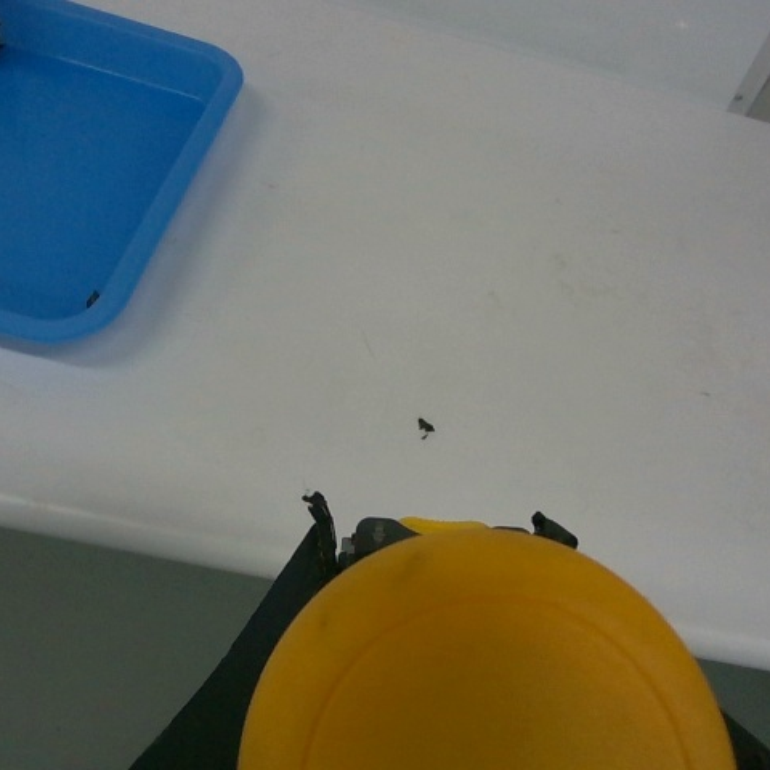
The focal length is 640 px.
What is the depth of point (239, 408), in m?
0.324
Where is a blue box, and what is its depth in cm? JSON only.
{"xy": [170, 183], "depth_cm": 35.2}
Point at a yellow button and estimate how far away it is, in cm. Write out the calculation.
Location: (485, 658)
Opposite edges: (276, 647), (685, 647)
Span in the image = 685 - 276 = 409 px
Physical span ~ 4.4 cm
Depth = focal length * physical span / span in the image = 640 * 4.4 / 409 = 6.9 cm
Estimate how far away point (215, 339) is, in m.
0.342
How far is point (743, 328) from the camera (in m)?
0.432
